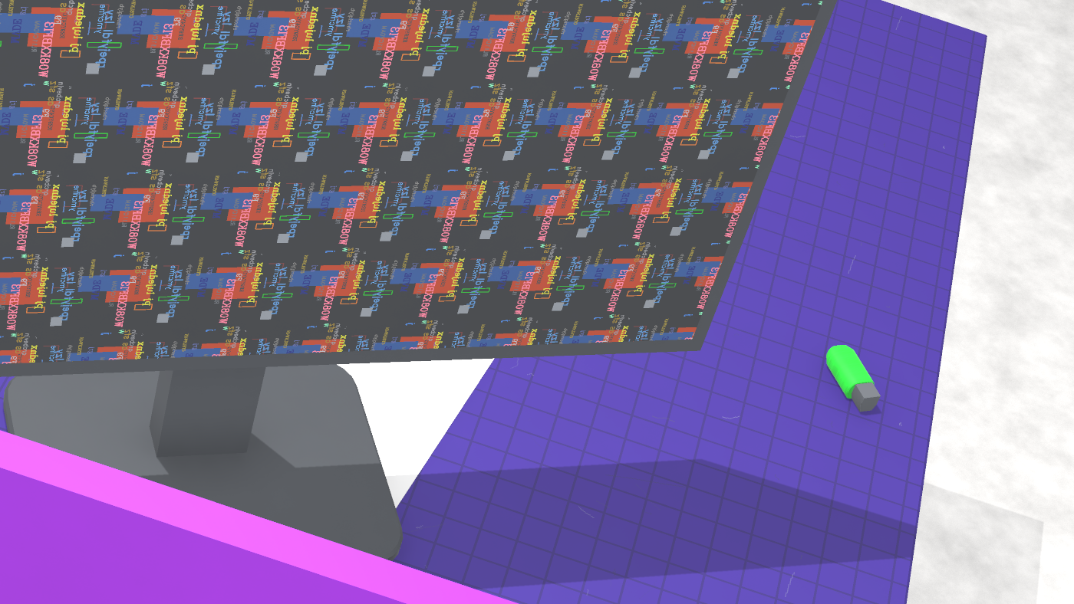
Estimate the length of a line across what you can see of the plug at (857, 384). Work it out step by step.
Real span ≈ 5.2 cm
Endpoints: (834, 346), (872, 409)
Span in pixels = √((872 - 834)² + (409 - 346)²) = 74 px
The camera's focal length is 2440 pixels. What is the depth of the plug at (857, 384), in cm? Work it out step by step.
Distance = focal length × real span / span in pixels = 2440 × 5.2 / 74 = 171.5 cm
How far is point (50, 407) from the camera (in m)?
1.464
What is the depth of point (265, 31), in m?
1.237
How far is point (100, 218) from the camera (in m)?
1.295
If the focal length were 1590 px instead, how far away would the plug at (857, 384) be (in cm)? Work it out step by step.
Distance = focal length × real span / span in pixels = 1590 × 5.2 / 74 = 111.7 cm
